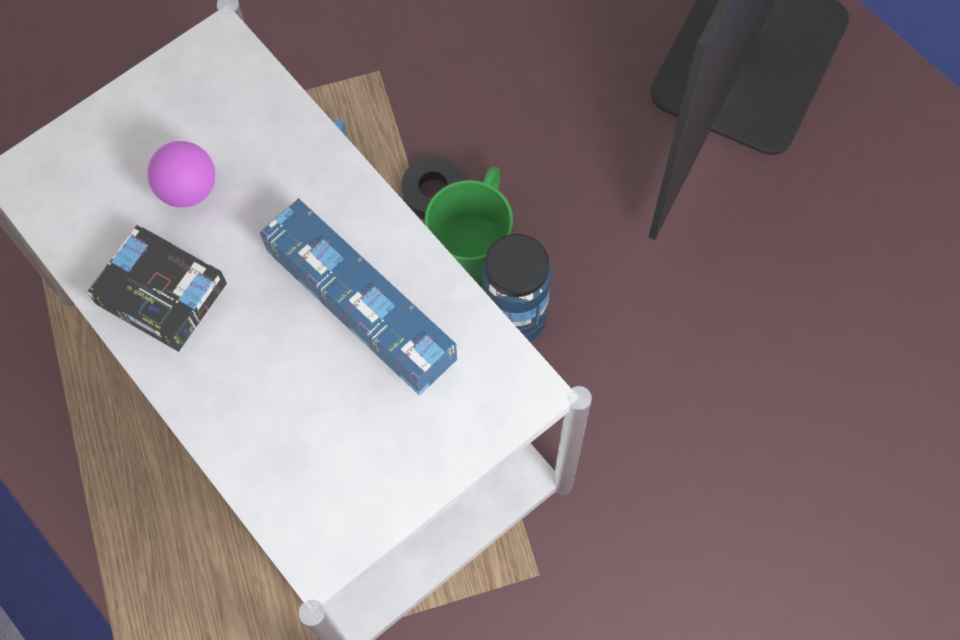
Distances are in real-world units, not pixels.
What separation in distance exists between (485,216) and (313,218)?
37.8cm

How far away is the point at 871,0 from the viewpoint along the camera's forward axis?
2331 mm

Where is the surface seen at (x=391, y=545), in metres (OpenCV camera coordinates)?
(-0.069, 0.177, 1.061)

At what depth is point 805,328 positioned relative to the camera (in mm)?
1430

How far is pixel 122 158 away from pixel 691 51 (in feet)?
2.230

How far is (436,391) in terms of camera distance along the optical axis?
110.6cm

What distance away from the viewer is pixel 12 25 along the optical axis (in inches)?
62.10

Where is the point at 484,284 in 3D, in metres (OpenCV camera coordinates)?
(0.004, -0.035, 1.321)

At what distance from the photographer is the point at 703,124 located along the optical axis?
1.319m

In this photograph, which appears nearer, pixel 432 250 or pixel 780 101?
pixel 432 250

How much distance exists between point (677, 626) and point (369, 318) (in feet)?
1.548

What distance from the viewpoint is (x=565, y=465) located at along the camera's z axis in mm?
1262

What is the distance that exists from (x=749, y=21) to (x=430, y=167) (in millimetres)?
382

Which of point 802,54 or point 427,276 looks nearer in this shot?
point 427,276

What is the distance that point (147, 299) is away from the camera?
1108 mm

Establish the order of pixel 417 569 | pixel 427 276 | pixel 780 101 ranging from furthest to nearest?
pixel 780 101, pixel 417 569, pixel 427 276

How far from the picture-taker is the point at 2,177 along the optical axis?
3.878 ft

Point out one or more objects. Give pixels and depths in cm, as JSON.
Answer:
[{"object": "jar", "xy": [519, 281], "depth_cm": 129.4}, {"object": "ball", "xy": [181, 174], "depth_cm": 112.2}]
